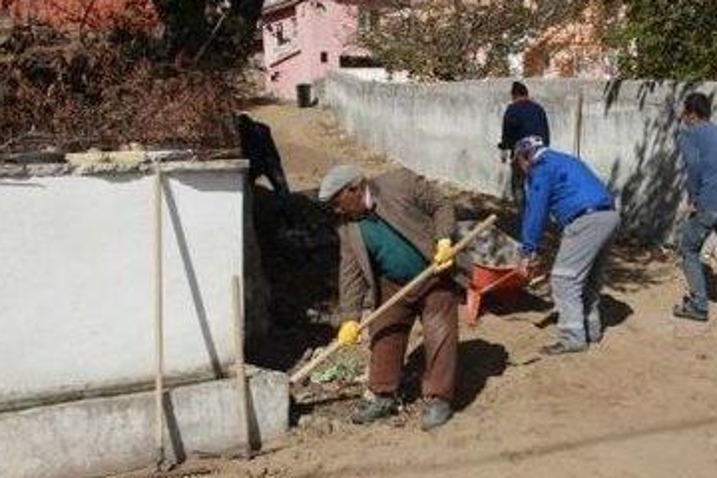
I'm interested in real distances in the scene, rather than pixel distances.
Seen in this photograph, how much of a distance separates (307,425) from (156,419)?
940 millimetres

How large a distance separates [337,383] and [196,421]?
1291mm

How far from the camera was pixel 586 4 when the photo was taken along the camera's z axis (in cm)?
1863

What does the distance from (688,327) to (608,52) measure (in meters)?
11.7

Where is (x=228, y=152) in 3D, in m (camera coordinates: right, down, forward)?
(-0.76, -0.51, 6.57)

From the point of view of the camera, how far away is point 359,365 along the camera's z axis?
7371 mm

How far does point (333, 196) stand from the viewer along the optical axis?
614 cm

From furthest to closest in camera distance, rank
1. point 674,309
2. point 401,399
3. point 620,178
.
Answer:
point 620,178
point 674,309
point 401,399

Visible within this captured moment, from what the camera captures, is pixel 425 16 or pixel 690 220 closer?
pixel 690 220

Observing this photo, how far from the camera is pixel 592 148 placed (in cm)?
1143

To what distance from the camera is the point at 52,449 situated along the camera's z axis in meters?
5.72

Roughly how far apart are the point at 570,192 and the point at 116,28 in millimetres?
3604

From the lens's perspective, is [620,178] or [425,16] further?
[425,16]

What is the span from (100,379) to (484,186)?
907cm

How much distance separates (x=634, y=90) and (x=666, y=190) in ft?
3.69

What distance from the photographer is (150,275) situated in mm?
6054

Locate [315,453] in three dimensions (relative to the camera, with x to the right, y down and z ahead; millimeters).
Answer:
(-235, 1190, 6070)

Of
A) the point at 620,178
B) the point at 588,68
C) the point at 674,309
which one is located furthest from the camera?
the point at 588,68

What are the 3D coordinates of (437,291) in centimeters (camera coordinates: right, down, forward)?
(46, 31, 635)

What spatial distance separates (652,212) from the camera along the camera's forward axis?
10295mm

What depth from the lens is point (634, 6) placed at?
9.60m

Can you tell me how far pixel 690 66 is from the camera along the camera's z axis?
9969 mm
